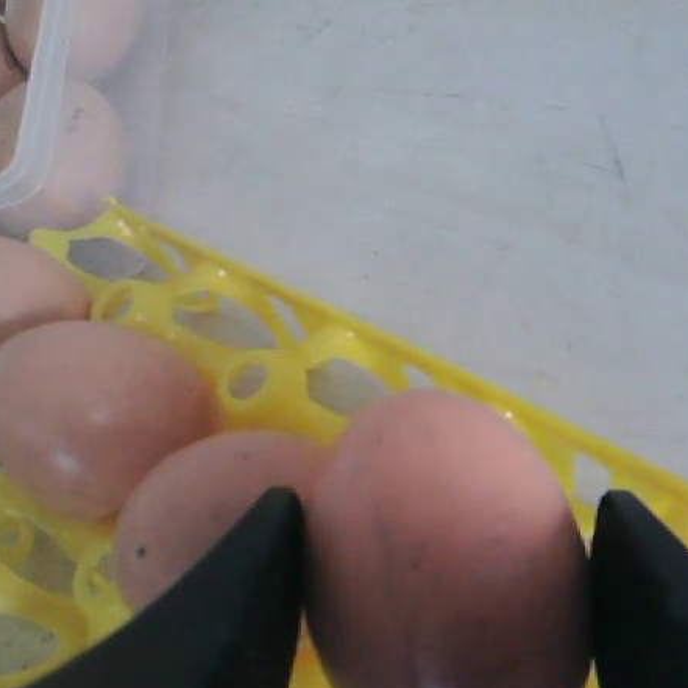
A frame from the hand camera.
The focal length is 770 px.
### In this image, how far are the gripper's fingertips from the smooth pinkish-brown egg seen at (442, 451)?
1.9 centimetres.

